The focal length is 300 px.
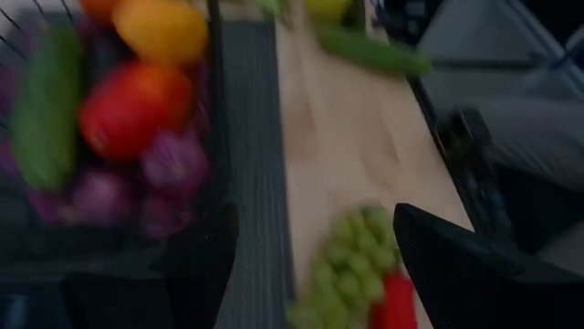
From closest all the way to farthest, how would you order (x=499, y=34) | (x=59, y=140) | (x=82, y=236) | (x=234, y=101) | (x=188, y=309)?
1. (x=188, y=309)
2. (x=59, y=140)
3. (x=82, y=236)
4. (x=234, y=101)
5. (x=499, y=34)

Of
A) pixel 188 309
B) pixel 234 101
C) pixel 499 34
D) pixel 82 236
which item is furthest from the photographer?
pixel 499 34

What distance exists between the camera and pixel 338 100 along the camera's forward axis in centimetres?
38.3

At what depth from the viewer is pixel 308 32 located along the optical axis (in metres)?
0.445

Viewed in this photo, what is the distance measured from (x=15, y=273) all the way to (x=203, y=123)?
7.55 inches

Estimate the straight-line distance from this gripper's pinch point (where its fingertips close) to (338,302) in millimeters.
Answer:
136

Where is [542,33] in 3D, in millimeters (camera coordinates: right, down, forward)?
(1674, -902, 1969)

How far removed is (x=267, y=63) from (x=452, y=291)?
374mm

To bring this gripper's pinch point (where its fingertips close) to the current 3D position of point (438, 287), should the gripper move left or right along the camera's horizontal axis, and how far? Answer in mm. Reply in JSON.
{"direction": "right", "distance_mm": 29}

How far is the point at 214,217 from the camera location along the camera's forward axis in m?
0.089

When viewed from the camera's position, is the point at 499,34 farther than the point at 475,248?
Yes

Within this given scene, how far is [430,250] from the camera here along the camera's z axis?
0.083 m

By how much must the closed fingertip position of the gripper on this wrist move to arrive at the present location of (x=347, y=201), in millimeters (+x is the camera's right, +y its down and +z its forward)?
(46, 17, 203)

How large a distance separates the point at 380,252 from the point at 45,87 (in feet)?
0.881

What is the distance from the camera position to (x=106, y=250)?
0.249m

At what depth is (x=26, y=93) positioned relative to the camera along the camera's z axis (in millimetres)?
190

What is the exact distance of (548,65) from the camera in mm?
1904

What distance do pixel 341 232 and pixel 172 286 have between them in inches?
7.80

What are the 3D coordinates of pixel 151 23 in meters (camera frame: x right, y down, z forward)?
(-0.113, -0.114, 0.231)

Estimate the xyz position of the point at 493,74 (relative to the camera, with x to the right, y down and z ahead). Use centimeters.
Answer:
(120.5, -56.2, 176.9)

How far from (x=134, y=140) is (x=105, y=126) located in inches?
0.82

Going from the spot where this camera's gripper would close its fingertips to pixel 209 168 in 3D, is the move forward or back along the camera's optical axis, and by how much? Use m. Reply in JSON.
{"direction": "forward", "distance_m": 0.123}

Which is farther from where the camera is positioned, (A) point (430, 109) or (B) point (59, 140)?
(A) point (430, 109)

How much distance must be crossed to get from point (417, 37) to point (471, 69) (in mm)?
1349

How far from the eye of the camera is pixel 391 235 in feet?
0.794

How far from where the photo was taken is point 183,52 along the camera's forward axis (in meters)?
0.258

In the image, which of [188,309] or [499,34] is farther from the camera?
[499,34]
